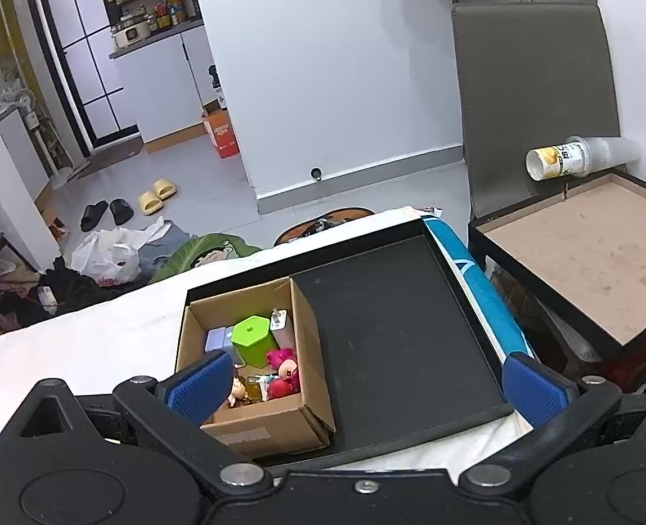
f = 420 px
Which is nearer to the camera, would you say: the green hexagonal container at (x=252, y=341) or the cardboard box at (x=265, y=431)?
Answer: the cardboard box
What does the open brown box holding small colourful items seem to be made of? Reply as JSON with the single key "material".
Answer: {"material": "cardboard"}
checking depth order, the grey panel at (x=529, y=96) or the point at (x=597, y=248) nearer the camera?
Answer: the point at (x=597, y=248)
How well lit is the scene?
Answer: Bright and fairly even
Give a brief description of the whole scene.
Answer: A gripper with blue pads is in front of a black tray on a white-covered surface, and an open box of small colourful items sits in the tray. Behind it is a tiled floor with slippers and bags, and part of a kitchen counter shows at the upper left. On the right, a stack of cups lies on its side near a dark grey upright panel.
